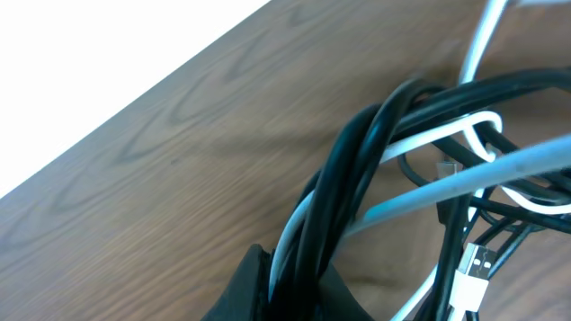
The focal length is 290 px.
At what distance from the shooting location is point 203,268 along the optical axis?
296 mm

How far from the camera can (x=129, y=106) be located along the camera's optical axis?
0.474 m

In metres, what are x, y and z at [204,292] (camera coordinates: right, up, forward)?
(-0.078, -0.128, 0.283)

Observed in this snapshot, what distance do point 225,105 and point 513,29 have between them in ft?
1.191

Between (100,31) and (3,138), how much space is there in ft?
0.677

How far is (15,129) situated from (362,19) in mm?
517

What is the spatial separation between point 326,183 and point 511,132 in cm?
28.4

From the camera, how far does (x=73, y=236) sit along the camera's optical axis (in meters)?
0.369

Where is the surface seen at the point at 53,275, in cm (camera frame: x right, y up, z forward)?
(-27.7, -13.7, 34.7)

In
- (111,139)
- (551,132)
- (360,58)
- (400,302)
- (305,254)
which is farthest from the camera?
(111,139)

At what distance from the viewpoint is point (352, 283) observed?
0.817ft

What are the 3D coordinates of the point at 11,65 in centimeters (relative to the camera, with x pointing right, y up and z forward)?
(-34.6, 12.0, 36.9)

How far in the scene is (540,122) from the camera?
10.61 inches

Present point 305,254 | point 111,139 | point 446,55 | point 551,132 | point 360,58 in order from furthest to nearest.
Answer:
point 111,139 → point 360,58 → point 446,55 → point 551,132 → point 305,254

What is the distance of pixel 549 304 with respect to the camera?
205 millimetres

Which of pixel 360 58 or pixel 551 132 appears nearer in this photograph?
pixel 551 132

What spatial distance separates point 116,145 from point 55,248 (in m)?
0.155

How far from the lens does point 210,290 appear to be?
28.2cm

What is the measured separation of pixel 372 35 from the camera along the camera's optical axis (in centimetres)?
39.1

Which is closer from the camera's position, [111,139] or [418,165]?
[418,165]

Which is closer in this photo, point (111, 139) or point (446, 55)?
point (446, 55)

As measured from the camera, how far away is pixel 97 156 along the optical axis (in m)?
0.433

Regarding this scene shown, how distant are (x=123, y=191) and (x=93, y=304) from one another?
13.3 cm
